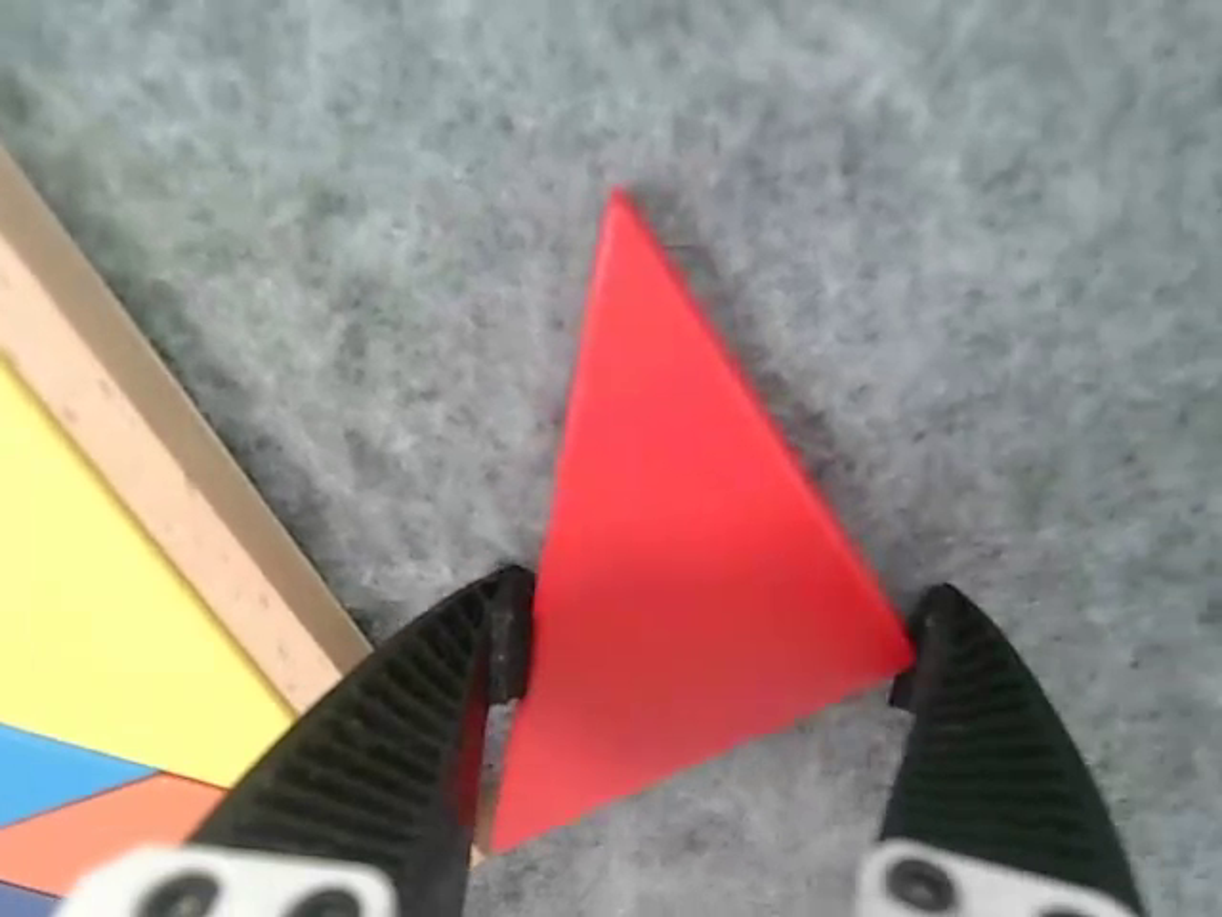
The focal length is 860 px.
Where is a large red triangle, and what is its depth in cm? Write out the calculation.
Location: (711, 610)
Endpoints: (551, 520), (871, 577)
Span in pixels = sqrt((871 - 551)**2 + (577 - 520)**2) = 325 px
True span ~ 3.9 cm
Depth = focal length * true span / span in pixels = 860 * 3.9 / 325 = 10.3 cm
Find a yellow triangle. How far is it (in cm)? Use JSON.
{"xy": [121, 667], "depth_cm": 11.1}
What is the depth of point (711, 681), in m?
0.113
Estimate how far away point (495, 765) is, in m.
0.129
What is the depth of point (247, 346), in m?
0.098
